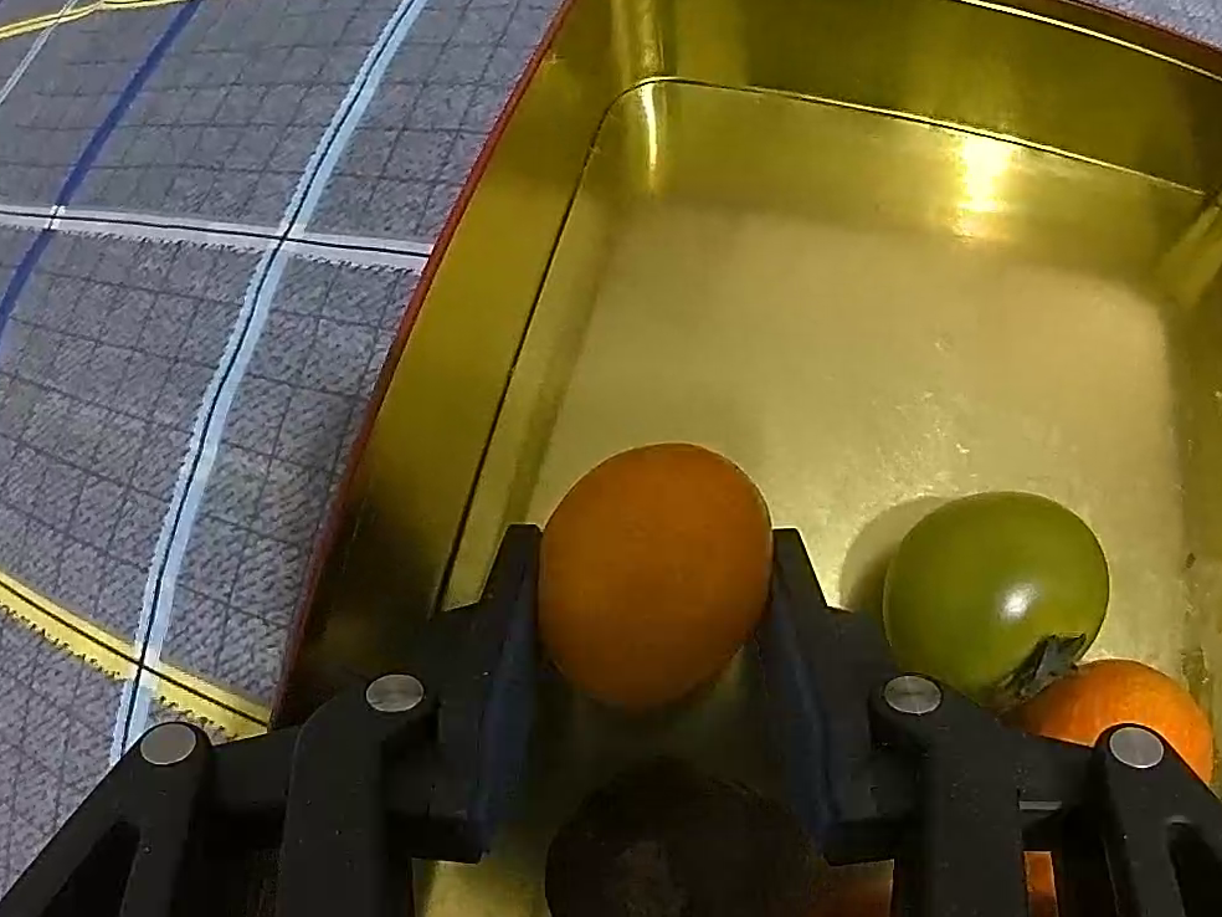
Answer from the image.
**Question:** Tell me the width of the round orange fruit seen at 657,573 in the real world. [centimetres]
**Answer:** 3.3

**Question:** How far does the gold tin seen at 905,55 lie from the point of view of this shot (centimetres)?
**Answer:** 15.9

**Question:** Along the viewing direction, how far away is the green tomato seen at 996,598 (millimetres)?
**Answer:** 99

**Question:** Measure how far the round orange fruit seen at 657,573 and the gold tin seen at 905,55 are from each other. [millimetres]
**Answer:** 128

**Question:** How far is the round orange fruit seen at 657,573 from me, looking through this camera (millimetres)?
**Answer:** 100

